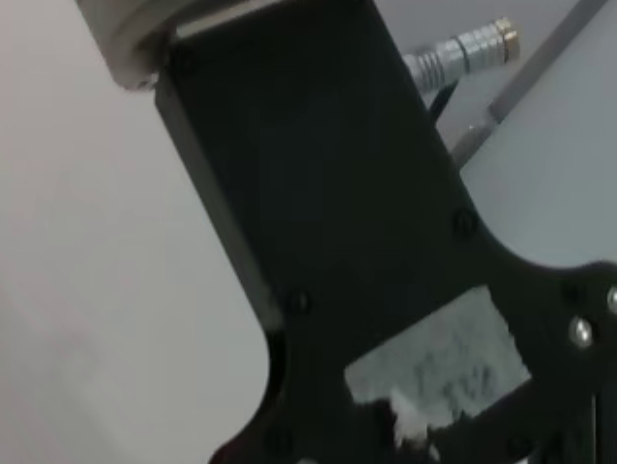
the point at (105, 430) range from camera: 12.2 in.
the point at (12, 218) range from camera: 14.0 in.
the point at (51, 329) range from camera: 12.8 in.
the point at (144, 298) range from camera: 14.5 in.
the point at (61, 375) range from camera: 12.4 in.
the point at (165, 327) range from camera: 14.3 in.
